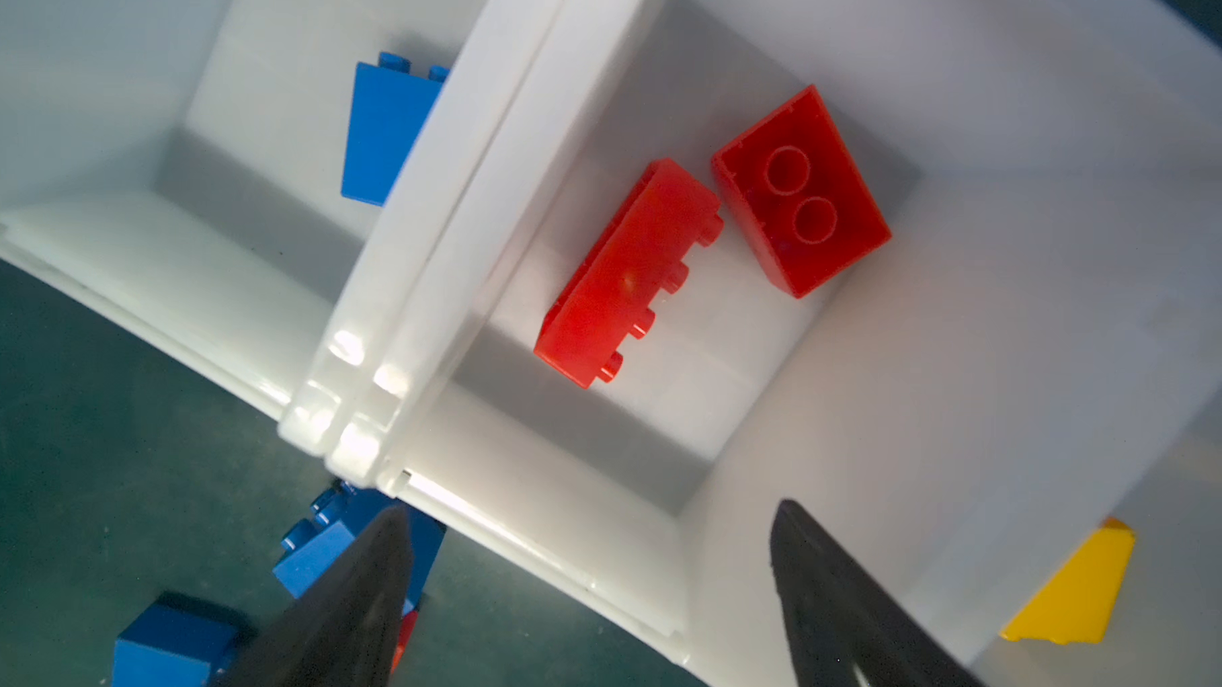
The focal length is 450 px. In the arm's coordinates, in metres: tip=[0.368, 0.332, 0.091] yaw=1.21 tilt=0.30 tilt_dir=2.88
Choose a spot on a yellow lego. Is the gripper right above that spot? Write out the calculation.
Yellow lego: pixel (1067, 612)
Spot straight below the gripper: (579, 390)
Error right in the picture ≈ 0.158 m
Error up in the picture ≈ -0.058 m
Picture right, in the arm's axes = (cos(yaw), sin(yaw)) = (cos(1.21), sin(1.21)) = (0.353, 0.936)
Picture up, in the arm's axes = (-sin(yaw), cos(yaw)) = (-0.936, 0.353)
Move = error right × picture right + error up × picture up = 0.158 × (0.353, 0.936) + (-0.058) × (-0.936, 0.353) = (0.110, 0.127) m
Target = tip + move = (0.368, 0.332) + (0.110, 0.127) = (0.478, 0.459) m
Length of the move = √(0.110² + 0.127²) = 0.168 m
Lined up (within 0.02 m)? 0.168 ≥ 0.02, so no
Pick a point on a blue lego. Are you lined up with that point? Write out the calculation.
Blue lego: pixel (395, 97)
Spot straight below the gripper: (579, 390)
Error right in the picture ≈ -0.054 m
Error up in the picture ≈ 0.093 m
Picture right, in the arm's axes = (cos(yaw), sin(yaw)) = (cos(1.21), sin(1.21)) = (0.353, 0.936)
Picture up, in the arm's axes = (-sin(yaw), cos(yaw)) = (-0.936, 0.353)
Move = error right × picture right + error up × picture up = -0.054 × (0.353, 0.936) + 0.093 × (-0.936, 0.353) = (-0.106, -0.018) m
Target = tip + move = (0.368, 0.332) + (-0.106, -0.018) = (0.262, 0.314) m
Length of the move = √((-0.106)² + (-0.018)²) = 0.108 m
Lined up (within 0.02 m)? 0.108 ≥ 0.02, so no
